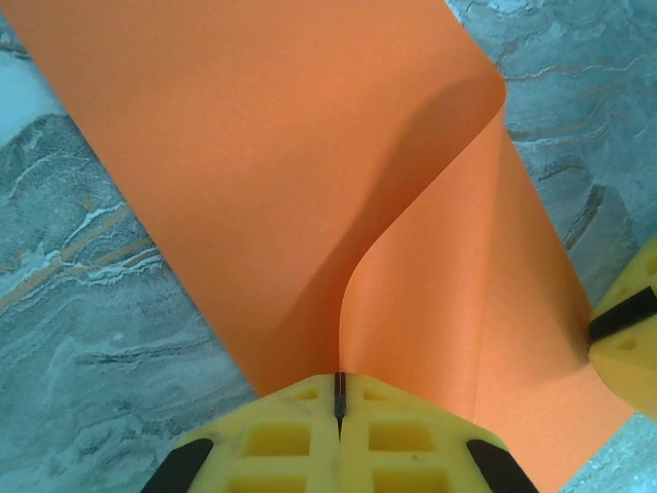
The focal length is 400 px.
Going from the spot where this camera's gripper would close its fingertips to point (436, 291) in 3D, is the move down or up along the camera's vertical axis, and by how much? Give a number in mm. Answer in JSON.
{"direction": "up", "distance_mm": 24}

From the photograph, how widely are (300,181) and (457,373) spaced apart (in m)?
0.06

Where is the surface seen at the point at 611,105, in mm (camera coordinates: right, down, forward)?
(88, -45, 126)

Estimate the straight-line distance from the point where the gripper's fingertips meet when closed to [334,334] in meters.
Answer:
0.01

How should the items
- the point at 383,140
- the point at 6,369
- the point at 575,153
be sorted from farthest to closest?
the point at 575,153 → the point at 383,140 → the point at 6,369

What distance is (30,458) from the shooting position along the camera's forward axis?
0.262ft

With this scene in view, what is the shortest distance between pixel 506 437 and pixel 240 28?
5.04 inches

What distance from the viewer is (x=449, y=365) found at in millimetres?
104

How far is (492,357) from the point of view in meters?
0.11

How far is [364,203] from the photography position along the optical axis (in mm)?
100

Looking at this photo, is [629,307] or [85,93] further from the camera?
[629,307]

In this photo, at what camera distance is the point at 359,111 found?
99 mm

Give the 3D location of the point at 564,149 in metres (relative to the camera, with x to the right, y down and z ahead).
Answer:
(0.069, -0.029, 0.120)

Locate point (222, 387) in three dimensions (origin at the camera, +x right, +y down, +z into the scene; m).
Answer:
(-0.025, 0.032, 0.091)

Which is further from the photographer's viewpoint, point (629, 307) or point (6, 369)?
point (629, 307)

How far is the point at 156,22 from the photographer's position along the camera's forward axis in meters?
0.09

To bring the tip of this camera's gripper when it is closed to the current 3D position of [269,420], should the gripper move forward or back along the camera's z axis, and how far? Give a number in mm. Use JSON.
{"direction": "back", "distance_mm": 24}

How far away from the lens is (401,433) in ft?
0.23

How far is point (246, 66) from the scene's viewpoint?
0.09m

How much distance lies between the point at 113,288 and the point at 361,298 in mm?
55

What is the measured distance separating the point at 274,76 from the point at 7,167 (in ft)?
0.19

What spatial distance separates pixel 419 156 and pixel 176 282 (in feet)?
0.22

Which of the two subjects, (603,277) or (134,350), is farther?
(603,277)

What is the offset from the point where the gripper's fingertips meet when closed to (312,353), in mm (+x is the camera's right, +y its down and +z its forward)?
(-6, -10, 3)

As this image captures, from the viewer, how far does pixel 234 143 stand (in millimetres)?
90

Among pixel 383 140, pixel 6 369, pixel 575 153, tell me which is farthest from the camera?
pixel 575 153

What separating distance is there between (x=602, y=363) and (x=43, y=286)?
0.14 metres
